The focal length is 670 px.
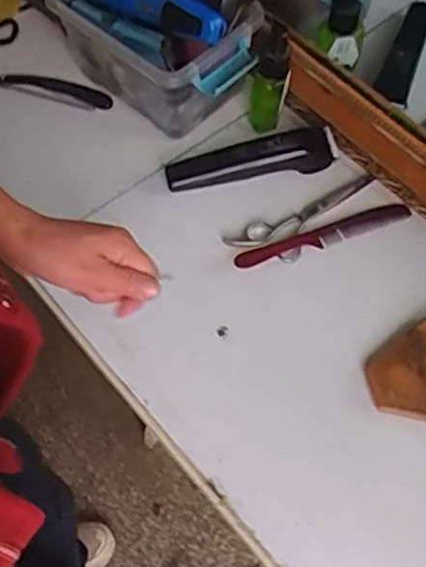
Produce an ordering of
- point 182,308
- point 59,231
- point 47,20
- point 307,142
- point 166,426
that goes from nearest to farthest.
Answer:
point 59,231, point 166,426, point 182,308, point 307,142, point 47,20

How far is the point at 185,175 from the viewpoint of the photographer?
2.194 ft

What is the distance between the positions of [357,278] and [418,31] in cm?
34.3

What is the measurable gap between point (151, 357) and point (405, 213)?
0.954 ft

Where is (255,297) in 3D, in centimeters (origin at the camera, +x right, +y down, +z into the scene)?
(4.0, 1.3, 62.3)

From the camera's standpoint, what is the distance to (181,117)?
699 mm

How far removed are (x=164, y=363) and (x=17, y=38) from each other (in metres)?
0.469

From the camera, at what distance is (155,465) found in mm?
1263

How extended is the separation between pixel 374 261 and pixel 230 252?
0.139 m

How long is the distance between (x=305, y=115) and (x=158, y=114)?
15.6 centimetres

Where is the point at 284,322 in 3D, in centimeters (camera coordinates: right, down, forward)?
(6.5, 3.6, 60.8)

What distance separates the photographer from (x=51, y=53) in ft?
2.651

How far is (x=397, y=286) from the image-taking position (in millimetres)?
618

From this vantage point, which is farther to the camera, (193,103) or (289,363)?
(193,103)

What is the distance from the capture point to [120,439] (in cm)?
128.5

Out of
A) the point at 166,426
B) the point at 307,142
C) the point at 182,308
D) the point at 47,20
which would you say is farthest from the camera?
the point at 47,20

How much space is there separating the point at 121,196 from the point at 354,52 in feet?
0.951

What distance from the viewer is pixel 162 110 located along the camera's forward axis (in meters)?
0.705

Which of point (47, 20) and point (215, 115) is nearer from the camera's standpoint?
point (215, 115)

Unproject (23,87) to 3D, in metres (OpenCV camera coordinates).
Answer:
(-0.210, -0.217, 0.759)

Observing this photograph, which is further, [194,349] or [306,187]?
[306,187]

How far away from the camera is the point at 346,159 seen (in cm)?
69.7

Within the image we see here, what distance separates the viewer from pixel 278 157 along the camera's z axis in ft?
2.201
